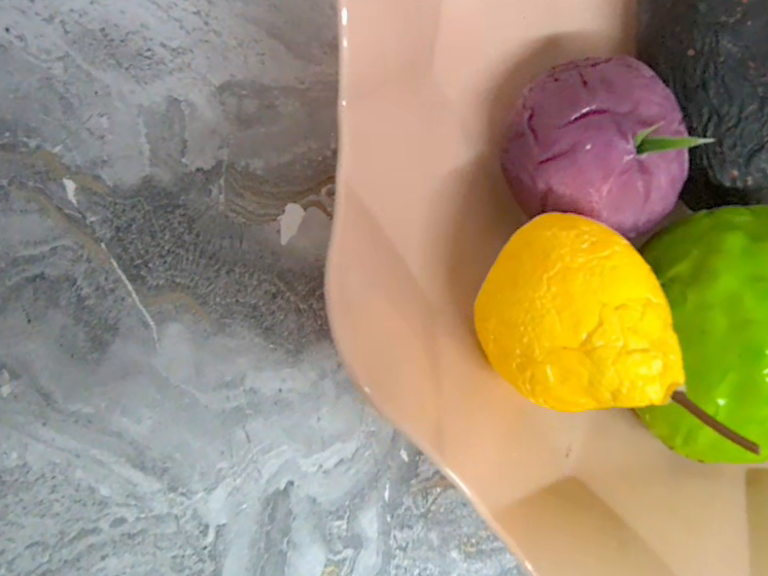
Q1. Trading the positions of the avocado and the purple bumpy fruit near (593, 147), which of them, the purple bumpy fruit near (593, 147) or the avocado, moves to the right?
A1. the purple bumpy fruit

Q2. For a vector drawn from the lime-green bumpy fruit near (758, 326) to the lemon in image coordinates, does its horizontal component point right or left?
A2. left

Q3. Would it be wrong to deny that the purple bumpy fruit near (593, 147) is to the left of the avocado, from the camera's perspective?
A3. yes

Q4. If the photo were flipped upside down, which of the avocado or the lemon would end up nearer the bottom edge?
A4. the avocado

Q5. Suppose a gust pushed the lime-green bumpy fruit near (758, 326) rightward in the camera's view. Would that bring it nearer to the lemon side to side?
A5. no

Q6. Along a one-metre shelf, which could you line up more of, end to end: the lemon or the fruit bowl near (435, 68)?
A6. the lemon

